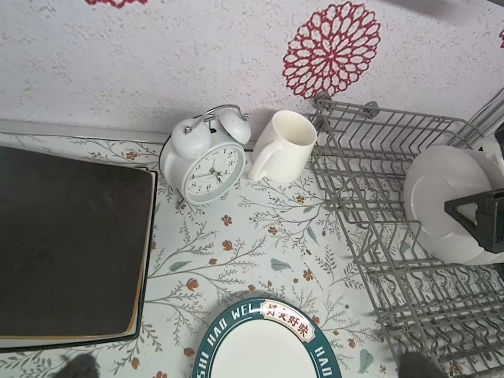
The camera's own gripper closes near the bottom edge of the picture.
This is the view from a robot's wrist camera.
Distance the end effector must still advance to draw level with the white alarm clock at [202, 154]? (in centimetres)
Approx. 27.8 centimetres.

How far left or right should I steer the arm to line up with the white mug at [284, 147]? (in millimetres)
Right by 39 millimetres.

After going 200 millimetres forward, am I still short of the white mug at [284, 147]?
Yes.

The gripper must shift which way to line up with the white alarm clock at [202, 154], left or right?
Left.

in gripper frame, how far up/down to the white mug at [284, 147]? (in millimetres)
Down by 71 millimetres.

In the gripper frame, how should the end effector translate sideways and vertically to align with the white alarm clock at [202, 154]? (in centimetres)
Left by 6.4 centimetres, down by 4.1 centimetres.

